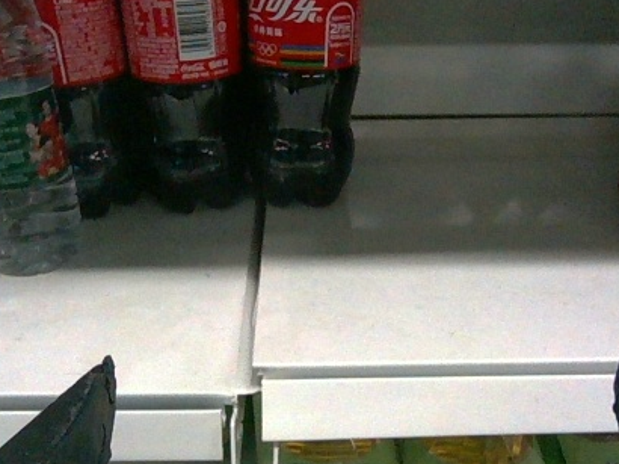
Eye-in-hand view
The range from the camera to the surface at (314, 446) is 0.366 metres.
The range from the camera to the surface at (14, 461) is 0.074 metres.
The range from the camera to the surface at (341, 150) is 0.431 metres.
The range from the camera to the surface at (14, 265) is 0.371 metres.
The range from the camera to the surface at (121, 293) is 0.360 metres.
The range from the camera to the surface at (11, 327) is 0.332 metres.
